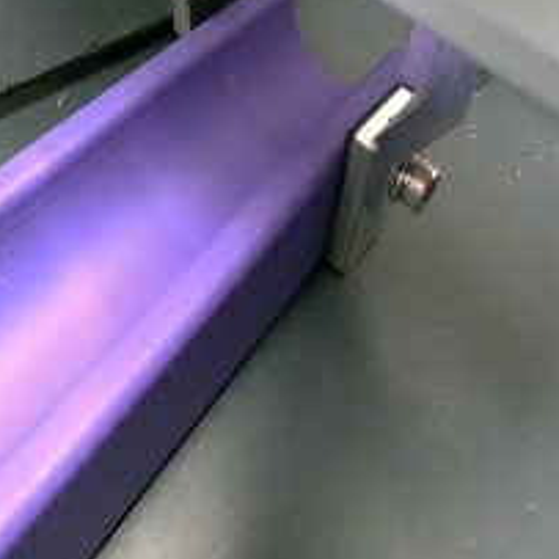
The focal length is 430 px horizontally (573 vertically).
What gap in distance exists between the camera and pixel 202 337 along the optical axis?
3.79 inches

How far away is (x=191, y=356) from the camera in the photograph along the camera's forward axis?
9.6 cm

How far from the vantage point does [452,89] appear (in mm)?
103

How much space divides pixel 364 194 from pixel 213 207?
4.4 cm

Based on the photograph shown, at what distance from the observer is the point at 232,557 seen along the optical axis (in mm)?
98

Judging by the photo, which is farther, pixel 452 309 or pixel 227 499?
pixel 452 309

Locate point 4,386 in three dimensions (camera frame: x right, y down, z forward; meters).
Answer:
(-0.065, 0.019, 0.098)

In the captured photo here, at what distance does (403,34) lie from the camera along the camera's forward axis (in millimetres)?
200

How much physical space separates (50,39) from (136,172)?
0.236ft

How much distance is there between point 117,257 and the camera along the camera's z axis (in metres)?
0.115

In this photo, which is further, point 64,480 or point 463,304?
point 463,304

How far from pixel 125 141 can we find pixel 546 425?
0.130 metres

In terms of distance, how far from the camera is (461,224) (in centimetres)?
14.9

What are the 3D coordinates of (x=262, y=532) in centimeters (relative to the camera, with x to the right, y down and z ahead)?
(-0.4, 4.4, 10.1)

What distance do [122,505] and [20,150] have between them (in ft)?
0.353

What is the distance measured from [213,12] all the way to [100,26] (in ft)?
0.174

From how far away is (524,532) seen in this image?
0.107 m

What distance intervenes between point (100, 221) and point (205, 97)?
0.046 m

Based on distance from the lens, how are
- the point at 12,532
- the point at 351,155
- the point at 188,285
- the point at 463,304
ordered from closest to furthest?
the point at 12,532
the point at 188,285
the point at 351,155
the point at 463,304

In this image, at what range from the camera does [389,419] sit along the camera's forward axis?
0.381 ft

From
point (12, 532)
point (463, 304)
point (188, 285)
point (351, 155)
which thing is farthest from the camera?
point (463, 304)

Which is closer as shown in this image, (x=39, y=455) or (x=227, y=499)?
(x=39, y=455)

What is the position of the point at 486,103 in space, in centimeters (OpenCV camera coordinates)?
(8.5, -5.5, 18.1)
